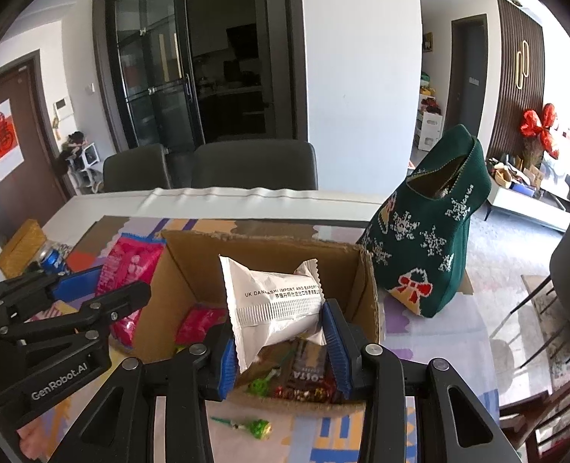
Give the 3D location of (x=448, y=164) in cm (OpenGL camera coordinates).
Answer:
(19.9, 8.5, -22.6)

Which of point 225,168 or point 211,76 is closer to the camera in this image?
point 225,168

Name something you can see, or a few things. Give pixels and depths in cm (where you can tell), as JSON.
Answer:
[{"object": "green lollipop", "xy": [252, 427], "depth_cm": 19.3}, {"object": "pink pack", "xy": [198, 322], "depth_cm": 27.7}, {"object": "dark wrapped bar", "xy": [305, 372], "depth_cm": 24.6}, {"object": "white snack packet", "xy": [274, 303], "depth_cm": 10.2}, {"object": "pink bag", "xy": [130, 273]}, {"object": "yellow box", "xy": [20, 247]}]

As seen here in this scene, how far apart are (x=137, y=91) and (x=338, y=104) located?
1477 mm

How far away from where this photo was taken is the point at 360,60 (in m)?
0.90

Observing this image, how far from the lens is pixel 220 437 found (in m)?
0.19

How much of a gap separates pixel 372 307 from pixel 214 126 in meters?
3.60

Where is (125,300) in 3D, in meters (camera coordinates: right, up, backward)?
(-0.097, -0.041, -0.113)

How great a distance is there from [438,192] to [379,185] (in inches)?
47.60

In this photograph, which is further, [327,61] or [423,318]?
[327,61]

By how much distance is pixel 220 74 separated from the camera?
103.52 inches

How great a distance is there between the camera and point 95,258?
1.461 feet

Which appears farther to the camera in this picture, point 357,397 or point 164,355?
point 164,355

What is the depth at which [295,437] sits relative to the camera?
0.19 m

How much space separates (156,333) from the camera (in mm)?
233

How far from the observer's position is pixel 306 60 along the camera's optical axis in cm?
95.1

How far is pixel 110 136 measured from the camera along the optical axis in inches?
56.02

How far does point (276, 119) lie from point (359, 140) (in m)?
0.57
